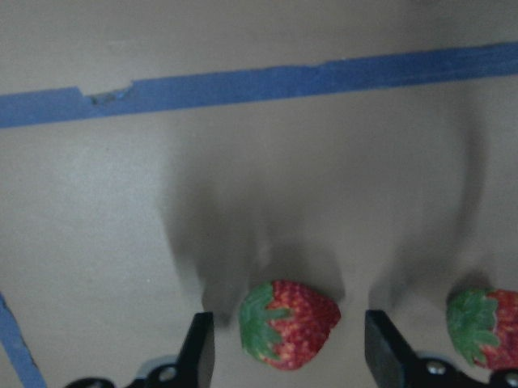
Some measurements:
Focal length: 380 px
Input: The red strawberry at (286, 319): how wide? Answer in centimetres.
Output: The red strawberry at (286, 319): about 3.2 centimetres.
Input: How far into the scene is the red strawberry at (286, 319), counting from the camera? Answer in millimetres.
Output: That's 127 millimetres.
